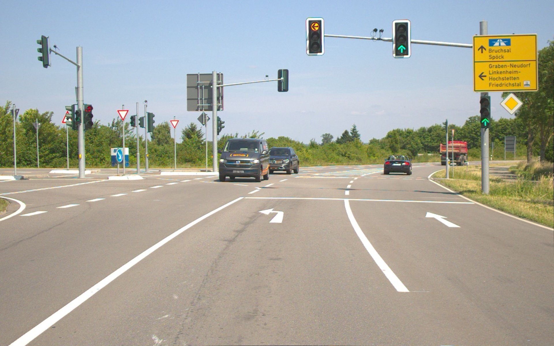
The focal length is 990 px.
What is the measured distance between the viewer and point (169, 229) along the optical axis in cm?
1854

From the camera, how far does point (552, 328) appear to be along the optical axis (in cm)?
866

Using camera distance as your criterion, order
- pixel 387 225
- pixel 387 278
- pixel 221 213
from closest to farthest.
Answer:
pixel 387 278 → pixel 387 225 → pixel 221 213

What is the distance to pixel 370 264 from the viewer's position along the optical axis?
13.3 meters

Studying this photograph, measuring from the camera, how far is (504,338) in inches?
318

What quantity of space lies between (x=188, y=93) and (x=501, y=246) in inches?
1795

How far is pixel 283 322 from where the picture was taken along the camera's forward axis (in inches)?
343

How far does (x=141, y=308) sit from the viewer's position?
9505 millimetres

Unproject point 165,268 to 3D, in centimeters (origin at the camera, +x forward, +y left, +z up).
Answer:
(1256, 139, -125)

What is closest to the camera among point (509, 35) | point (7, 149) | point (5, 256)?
point (5, 256)

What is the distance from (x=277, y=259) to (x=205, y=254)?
1.15 metres

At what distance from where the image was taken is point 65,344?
766 cm

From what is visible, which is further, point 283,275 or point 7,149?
point 7,149

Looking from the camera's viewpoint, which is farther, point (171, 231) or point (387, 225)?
point (387, 225)

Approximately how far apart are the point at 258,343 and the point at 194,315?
1382mm

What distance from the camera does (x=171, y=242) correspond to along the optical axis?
52.9 feet

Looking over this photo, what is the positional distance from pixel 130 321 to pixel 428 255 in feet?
22.3

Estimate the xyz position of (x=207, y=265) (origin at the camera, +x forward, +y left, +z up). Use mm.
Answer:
(12987, 885, -1260)

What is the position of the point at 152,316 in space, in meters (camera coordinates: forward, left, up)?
(9.01, 1.12, -1.33)

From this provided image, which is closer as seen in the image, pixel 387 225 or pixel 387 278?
pixel 387 278

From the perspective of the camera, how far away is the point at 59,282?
37.0 feet

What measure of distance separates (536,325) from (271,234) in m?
9.01

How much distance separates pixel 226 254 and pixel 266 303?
4594mm
